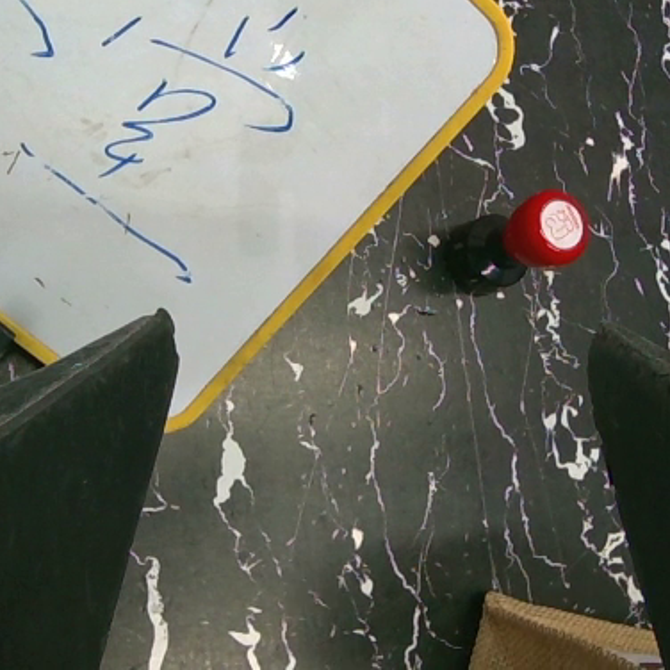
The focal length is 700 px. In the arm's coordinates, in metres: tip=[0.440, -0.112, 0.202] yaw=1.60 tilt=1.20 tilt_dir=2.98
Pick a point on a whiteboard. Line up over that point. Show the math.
Whiteboard: pixel (147, 56)
Where the gripper would land: (228, 385)
Gap right in the image ≈ -0.047 m
Gap up in the image ≈ 0.108 m
Image right, in the arm's axes = (cos(yaw), sin(yaw)) = (cos(1.60), sin(1.60)) = (-0.029, 1.000)
Image up, in the arm's axes = (-sin(yaw), cos(yaw)) = (-1.000, -0.029)
Move = gap right * image right + gap up * image up = -0.047 * (-0.029, 1.000) + 0.108 * (-1.000, -0.029) = (-0.107, -0.050) m
New position = tip + move = (0.440, -0.112) + (-0.107, -0.050) = (0.333, -0.162) m
Length of the move = sqrt((-0.107)^2 + (-0.050)^2) = 0.118 m
Lined up before moving (within 0.02 m)? 0.118 >= 0.02, so no
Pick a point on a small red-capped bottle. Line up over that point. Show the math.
Small red-capped bottle: pixel (489, 252)
Where the gripper would land: (228, 385)
Gap right in the image ≈ 0.129 m
Gap up in the image ≈ 0.073 m
Image right, in the arm's axes = (cos(yaw), sin(yaw)) = (cos(1.60), sin(1.60)) = (-0.029, 1.000)
Image up, in the arm's axes = (-sin(yaw), cos(yaw)) = (-1.000, -0.029)
Move = gap right * image right + gap up * image up = 0.129 * (-0.029, 1.000) + 0.073 * (-1.000, -0.029) = (-0.077, 0.127) m
New position = tip + move = (0.440, -0.112) + (-0.077, 0.127) = (0.363, 0.015) m
Length of the move = sqrt((-0.077)^2 + 0.127^2) = 0.149 m
Lined up before moving (within 0.02 m)? 0.149 >= 0.02, so no
